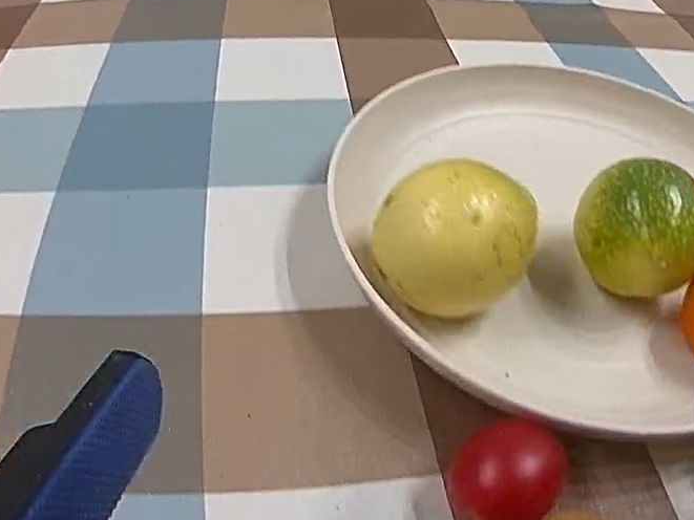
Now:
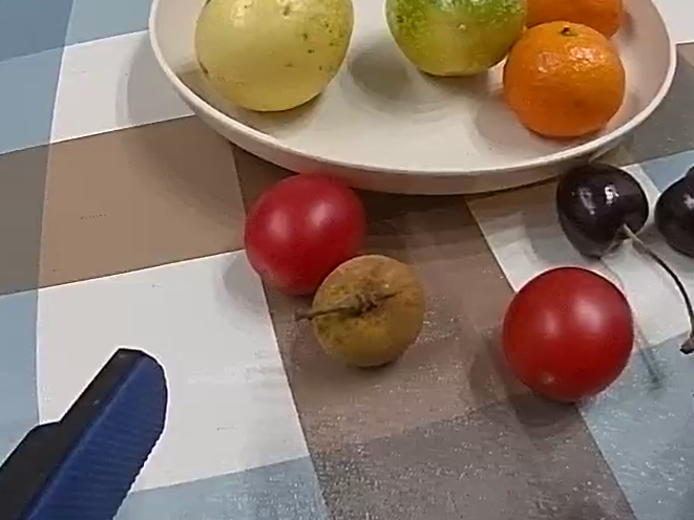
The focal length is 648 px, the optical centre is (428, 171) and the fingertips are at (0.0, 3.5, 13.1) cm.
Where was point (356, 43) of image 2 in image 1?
[536, 248]
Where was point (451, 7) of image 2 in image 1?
[651, 240]
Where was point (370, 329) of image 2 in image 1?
out of view
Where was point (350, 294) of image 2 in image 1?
out of view
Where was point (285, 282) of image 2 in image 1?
out of view
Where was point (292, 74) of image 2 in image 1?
[480, 286]
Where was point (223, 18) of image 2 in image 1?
[409, 225]
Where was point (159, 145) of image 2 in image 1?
[325, 335]
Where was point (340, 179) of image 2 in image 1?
[545, 426]
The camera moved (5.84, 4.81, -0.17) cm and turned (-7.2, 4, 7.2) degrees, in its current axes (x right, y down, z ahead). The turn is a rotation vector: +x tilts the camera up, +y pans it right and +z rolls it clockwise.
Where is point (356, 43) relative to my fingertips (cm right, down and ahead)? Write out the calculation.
Same point in image 1: (536, 248)
Lens distortion: small
With the camera's turn undone = (536, 248) rotated by (7.2, -4, -7.2) degrees = (493, 155)
Parallax in x = 493 - 356 = 137 px
Pixels from centre = 493 - 428 = 65 px
Depth = (focal length × move right - pixels from centre × move ahead) / parallax = (648 × 5.84 - 65 × (-0.17)) / 137 = (3784.32 - (-11.05)) / 137 = 3795.37 / 137 = 27.7 cm
Right of the camera = (x - centre x) × depth / focal length = (356 - 428) × 27.7 / 648 = -3.1 cm
Down from the camera = (y - centre y) × depth / focal length = (43 - 171) × 27.7 / 648 = -5.5 cm
From the fingertips = (right, down, depth) - fingertips = (-3.1, -5.5, 27.7) - (0.0, 3.5, 13.1) = (-3.1, -9.0, 14.6) cm
Between the fingers? no
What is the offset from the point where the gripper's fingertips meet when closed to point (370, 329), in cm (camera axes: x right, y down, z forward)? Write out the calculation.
Same point in image 1: out of view, so can't triangulate
Depth ≈ 16.3 cm
Right of the camera = (x - centre x) × depth / focal length = (370 - 428) × 16.3 / 648 = -1.5 cm
Down from the camera = (y - centre y) × depth / focal length = (329 - 171) × 16.3 / 648 = 4.0 cm
From the fingertips = (right, down, depth) - fingertips = (-1.5, 4.0, 16.3) - (0.0, 3.5, 13.1) = (-1.5, 0.5, 3.2) cm
Between the fingers? no
